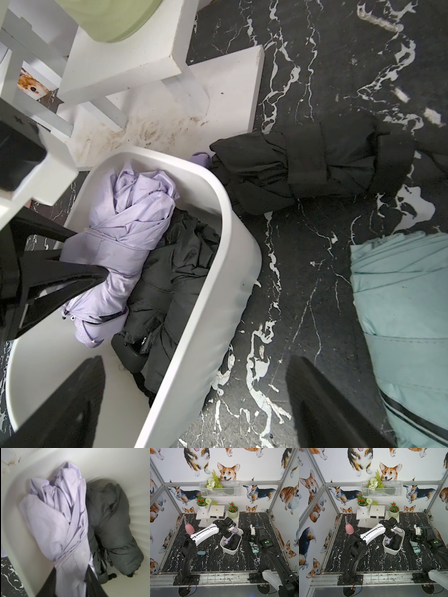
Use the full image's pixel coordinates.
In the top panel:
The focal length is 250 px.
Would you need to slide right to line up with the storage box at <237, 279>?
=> Yes
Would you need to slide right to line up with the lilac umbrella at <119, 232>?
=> No
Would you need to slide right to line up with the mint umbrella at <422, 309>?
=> Yes
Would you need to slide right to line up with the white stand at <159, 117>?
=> No
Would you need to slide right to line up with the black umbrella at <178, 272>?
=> No
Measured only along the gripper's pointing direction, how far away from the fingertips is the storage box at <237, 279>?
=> Roughly 0.104m
